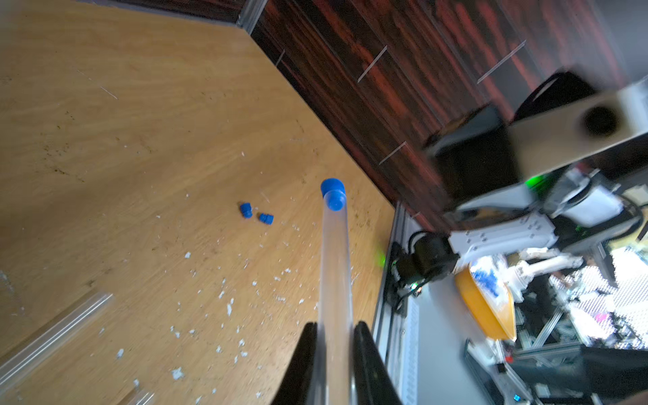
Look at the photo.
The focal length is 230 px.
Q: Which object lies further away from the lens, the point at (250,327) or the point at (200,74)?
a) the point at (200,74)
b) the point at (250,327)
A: a)
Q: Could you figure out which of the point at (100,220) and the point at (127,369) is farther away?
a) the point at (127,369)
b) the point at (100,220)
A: b)
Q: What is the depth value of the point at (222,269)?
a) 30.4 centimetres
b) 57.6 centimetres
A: a)
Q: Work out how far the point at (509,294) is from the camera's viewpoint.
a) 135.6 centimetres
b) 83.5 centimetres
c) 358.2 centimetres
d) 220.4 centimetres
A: b)
